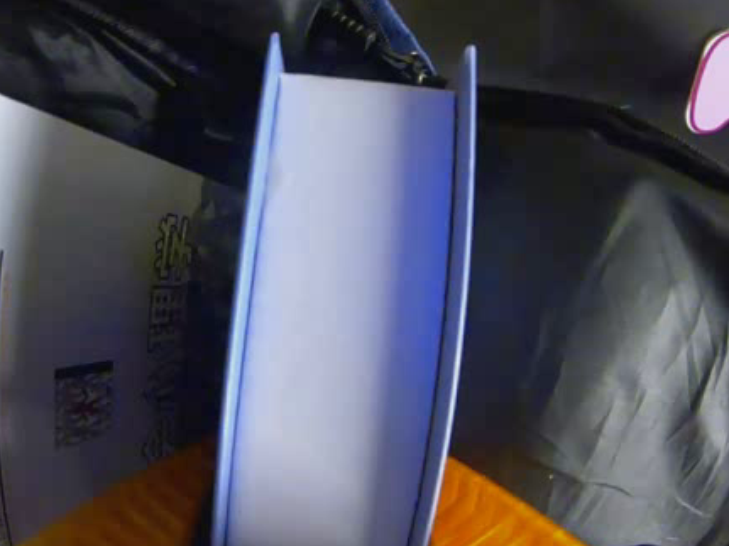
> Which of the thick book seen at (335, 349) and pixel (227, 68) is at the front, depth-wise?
the thick book seen at (335, 349)
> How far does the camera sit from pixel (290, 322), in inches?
3.9 in
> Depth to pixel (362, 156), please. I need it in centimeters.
9.8 cm
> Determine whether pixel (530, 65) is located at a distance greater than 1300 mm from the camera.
no
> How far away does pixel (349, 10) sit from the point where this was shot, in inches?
5.4 in
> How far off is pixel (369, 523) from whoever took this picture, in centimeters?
9.7 cm
